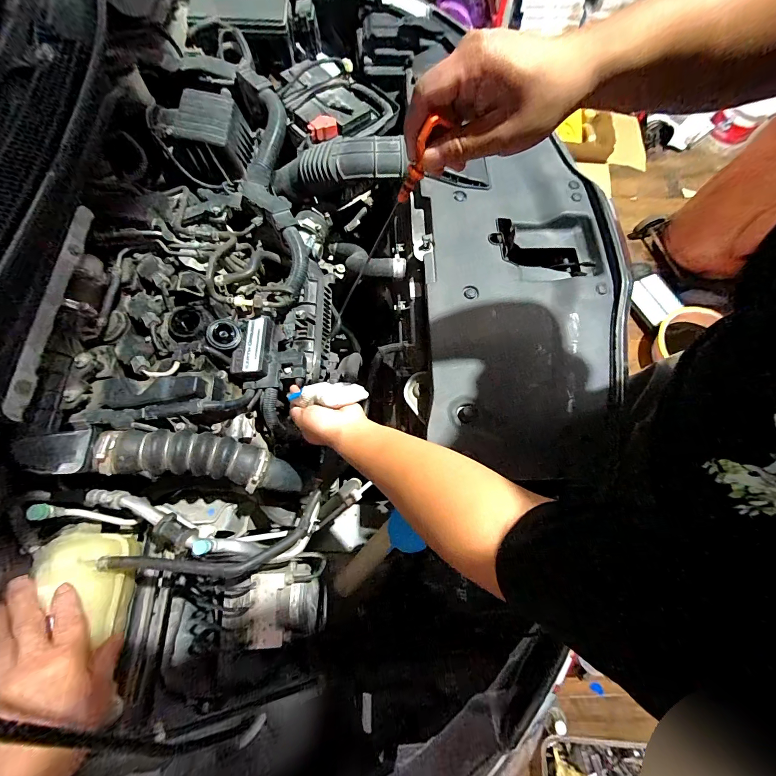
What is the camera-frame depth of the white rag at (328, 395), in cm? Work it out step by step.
Edges: (289, 395), (368, 397)
Real size across the view: about 10.9 cm
Apparent size = sqrt((368 - 289)^2 + (397 - 395)^2) = 79 px
Focal length: about 340 px
Distance = focal length * real size / apparent size = 340 * 10.9 / 79 = 46.9 cm
